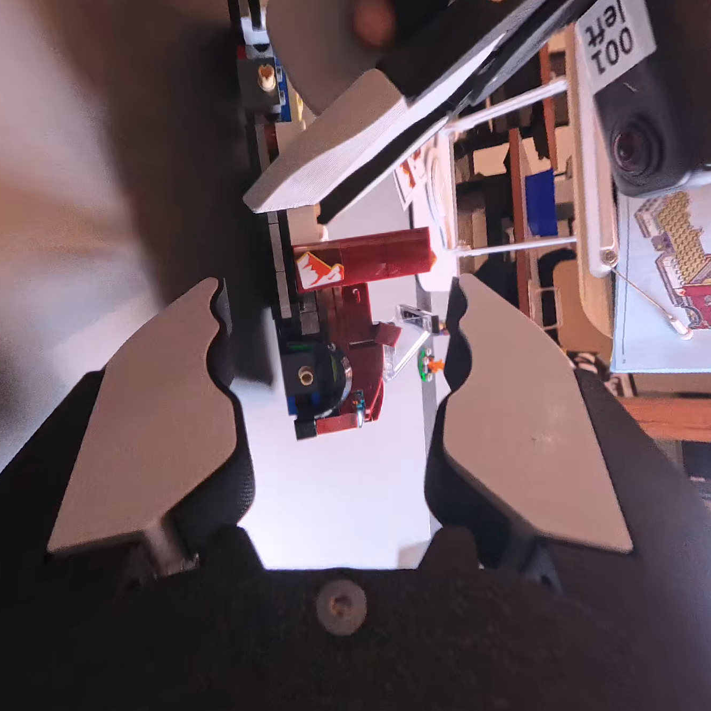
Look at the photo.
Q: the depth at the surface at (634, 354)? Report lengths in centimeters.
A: 37.2 cm
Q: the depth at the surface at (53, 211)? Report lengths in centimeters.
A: 11.3 cm
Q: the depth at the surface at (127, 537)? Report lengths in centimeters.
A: 6.3 cm
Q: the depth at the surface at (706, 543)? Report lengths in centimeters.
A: 6.5 cm
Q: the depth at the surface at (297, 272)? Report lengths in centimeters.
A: 14.0 cm
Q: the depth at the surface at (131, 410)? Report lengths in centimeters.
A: 8.0 cm
